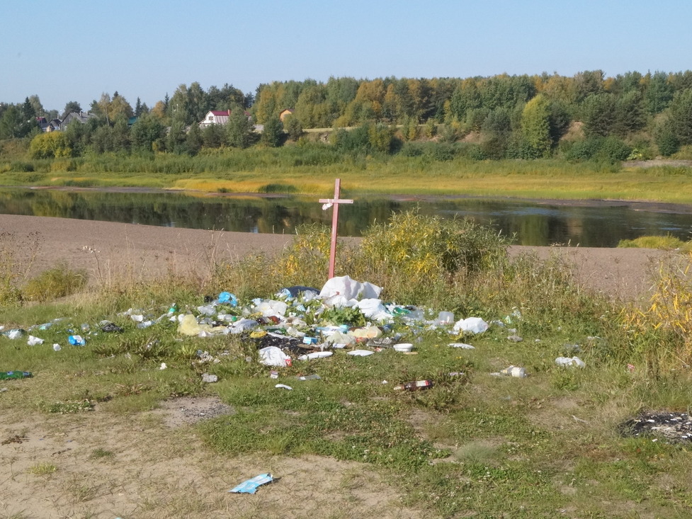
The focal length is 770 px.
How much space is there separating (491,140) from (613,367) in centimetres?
6536

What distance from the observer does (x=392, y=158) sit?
69.5 meters

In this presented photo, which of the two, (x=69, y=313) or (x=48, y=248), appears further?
(x=48, y=248)

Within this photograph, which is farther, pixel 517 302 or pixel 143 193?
pixel 143 193

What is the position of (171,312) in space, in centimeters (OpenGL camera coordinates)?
(-212, -65, -935)

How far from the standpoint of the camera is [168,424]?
5.78m

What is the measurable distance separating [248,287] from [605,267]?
11.0 m

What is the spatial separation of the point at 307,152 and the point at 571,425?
69.6m

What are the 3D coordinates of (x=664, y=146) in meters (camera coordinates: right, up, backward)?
(25.64, 9.14, -62.63)

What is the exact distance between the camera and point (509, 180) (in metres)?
58.3

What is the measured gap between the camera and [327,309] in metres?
9.24

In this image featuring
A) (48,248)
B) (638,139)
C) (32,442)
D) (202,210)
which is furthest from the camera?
(638,139)

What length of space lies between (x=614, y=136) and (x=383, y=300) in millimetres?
62087

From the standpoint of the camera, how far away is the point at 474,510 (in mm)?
4365

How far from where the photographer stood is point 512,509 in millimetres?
4353

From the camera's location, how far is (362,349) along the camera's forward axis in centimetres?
800

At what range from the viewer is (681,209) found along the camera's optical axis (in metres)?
41.8

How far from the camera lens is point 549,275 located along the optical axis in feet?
36.5

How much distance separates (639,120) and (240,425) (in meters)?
70.2

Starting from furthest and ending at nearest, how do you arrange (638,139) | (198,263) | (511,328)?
(638,139)
(198,263)
(511,328)

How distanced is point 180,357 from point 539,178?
180 feet

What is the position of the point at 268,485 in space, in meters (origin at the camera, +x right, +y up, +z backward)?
(-0.47, -1.37, -4.68)
